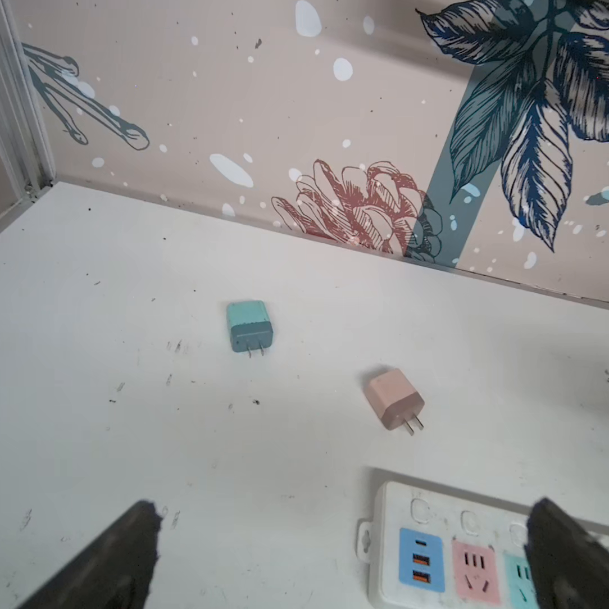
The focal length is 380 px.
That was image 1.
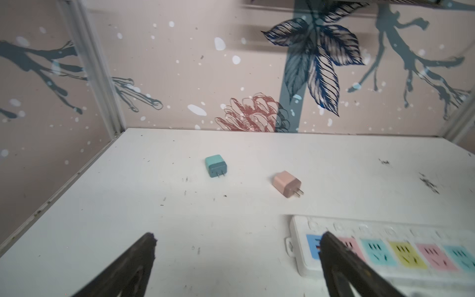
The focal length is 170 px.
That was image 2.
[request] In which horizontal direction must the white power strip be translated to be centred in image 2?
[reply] left
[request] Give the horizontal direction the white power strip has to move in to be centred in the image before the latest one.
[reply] left
